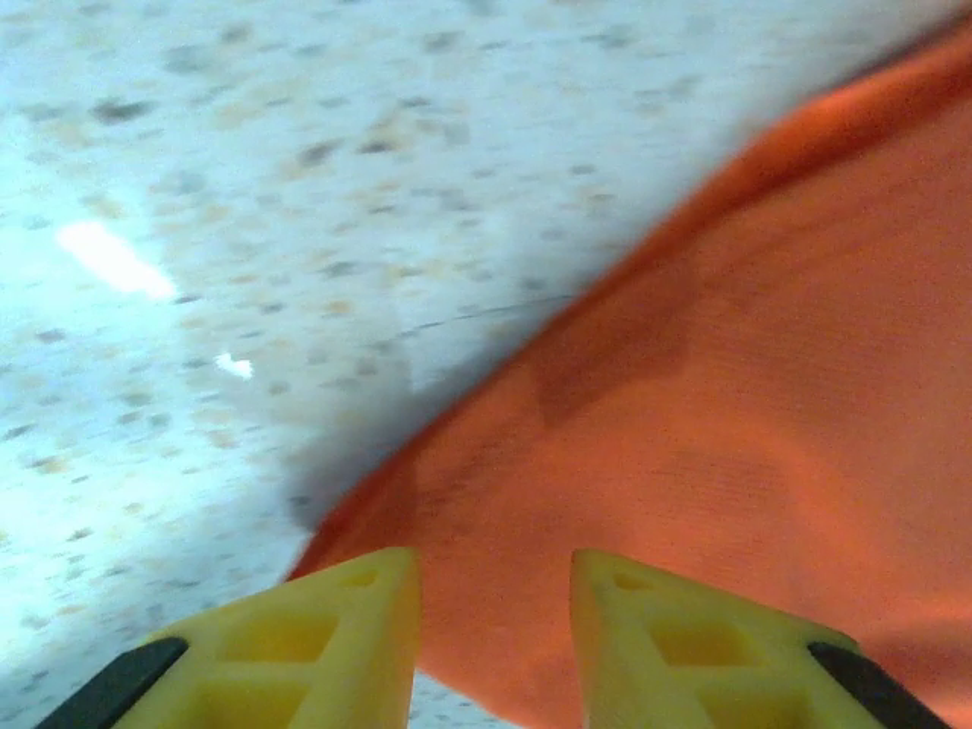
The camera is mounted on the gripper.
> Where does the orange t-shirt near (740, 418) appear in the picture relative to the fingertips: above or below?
Above.
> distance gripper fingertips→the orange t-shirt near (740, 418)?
2.4 inches.
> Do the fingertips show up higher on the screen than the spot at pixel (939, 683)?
Yes.
